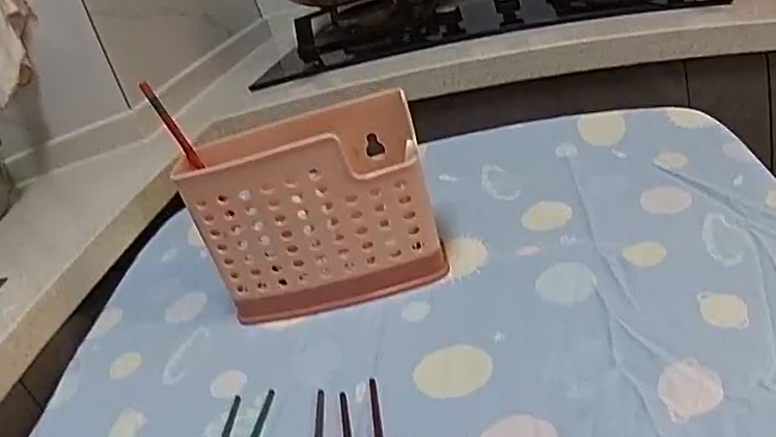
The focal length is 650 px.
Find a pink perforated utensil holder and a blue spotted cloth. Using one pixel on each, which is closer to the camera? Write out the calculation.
Pink perforated utensil holder: at (312, 211), depth ≈ 47.9 cm
Blue spotted cloth: at (687, 416), depth ≈ 33.3 cm
Compare the depths: 33.3 < 47.9
Answer: blue spotted cloth
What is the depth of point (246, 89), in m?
1.02
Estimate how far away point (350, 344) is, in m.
0.48
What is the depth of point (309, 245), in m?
0.50
